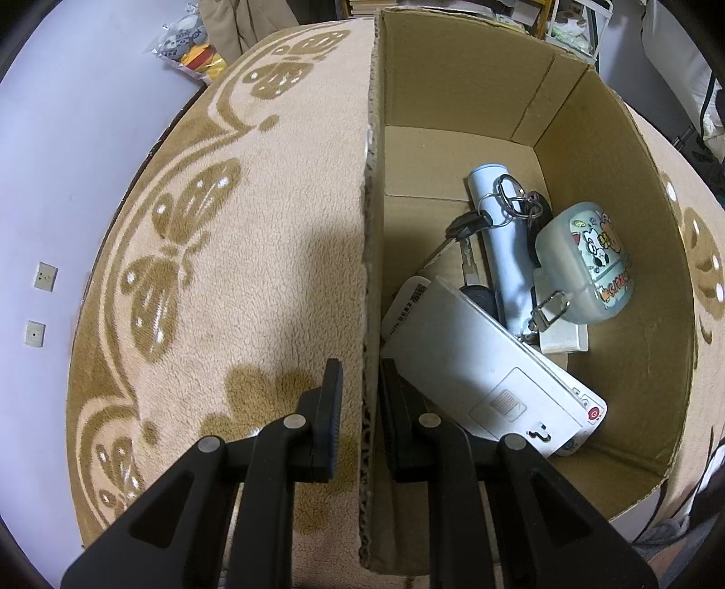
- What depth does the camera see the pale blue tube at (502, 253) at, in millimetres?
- 146 millimetres
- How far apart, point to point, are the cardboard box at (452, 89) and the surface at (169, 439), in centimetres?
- 34.0 centimetres
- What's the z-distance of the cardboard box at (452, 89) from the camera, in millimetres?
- 146 millimetres
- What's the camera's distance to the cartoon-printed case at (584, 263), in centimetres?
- 9.2 centimetres
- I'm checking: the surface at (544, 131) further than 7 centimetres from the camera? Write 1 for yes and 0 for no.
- 1
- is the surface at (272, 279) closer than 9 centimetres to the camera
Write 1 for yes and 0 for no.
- 0
